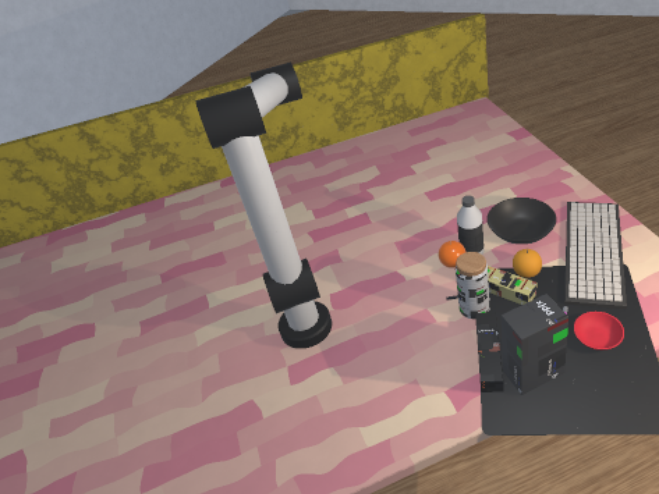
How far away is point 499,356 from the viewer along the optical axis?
1117 millimetres

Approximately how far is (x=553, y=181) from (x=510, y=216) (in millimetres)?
209

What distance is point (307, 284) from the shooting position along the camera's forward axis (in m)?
1.208

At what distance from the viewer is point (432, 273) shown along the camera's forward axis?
1.381 metres

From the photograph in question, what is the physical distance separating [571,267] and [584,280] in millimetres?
47

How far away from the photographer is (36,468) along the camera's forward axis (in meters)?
1.232

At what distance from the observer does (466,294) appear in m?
1.196

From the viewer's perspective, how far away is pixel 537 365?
1.040m

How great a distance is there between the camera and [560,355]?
1.052 meters

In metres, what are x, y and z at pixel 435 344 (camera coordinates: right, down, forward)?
(0.227, 0.210, 1.222)

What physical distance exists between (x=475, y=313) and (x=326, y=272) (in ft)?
1.371

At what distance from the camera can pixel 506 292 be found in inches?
49.36

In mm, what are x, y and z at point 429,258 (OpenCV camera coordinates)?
(251, 29, 1423)

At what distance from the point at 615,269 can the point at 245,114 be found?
87.2 centimetres

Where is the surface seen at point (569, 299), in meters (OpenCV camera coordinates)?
(0.525, 0.119, 1.206)

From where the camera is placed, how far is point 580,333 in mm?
1141

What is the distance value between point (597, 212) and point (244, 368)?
3.069 ft

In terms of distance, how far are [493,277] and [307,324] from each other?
431mm
